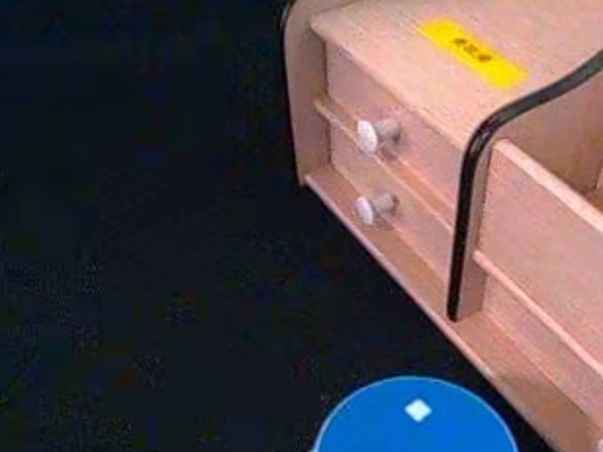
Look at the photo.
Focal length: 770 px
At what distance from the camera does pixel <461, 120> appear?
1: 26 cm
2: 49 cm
1
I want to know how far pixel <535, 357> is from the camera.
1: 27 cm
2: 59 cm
1
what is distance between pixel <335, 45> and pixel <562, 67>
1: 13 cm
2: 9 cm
2
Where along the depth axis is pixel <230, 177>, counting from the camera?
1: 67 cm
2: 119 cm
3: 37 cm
3
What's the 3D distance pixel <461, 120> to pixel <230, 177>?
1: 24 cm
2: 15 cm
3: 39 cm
2
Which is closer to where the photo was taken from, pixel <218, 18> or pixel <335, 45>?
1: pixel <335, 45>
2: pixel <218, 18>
1
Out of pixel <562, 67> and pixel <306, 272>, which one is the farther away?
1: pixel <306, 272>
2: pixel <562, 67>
1
